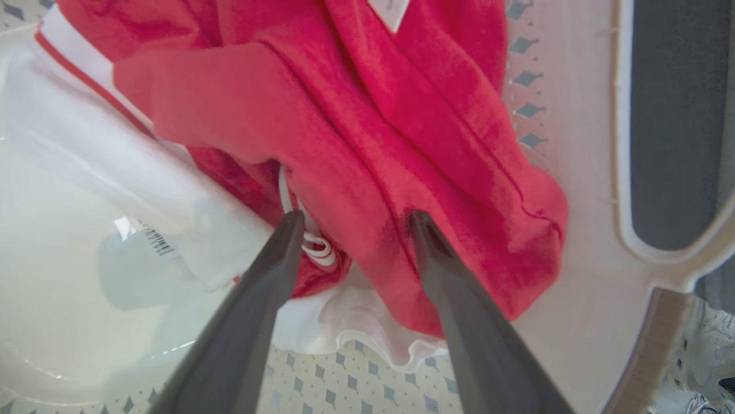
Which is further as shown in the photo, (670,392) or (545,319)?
(545,319)

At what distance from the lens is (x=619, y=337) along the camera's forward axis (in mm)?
95

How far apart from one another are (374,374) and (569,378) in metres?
0.080

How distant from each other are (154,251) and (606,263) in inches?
8.52

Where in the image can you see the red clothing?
(356, 115)

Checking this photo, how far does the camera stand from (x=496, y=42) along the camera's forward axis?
9.9cm

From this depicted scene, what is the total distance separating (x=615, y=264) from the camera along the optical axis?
0.098m

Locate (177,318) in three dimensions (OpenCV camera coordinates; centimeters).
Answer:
(-11.4, 7.2, 16.4)

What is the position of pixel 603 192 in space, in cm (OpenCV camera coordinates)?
(8.3, -0.2, 9.7)

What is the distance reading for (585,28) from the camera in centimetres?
8.1

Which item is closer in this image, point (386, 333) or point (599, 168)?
point (599, 168)

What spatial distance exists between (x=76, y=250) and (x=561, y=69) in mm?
236

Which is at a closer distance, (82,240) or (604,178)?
(604,178)

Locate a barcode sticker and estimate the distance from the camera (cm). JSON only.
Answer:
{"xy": [158, 241], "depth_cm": 15.7}

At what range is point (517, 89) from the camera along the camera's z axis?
0.104 m

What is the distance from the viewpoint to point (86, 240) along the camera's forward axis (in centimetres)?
14.3

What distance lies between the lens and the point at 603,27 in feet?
0.257

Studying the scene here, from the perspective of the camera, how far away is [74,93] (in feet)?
0.383

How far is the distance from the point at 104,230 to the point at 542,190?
0.214 meters
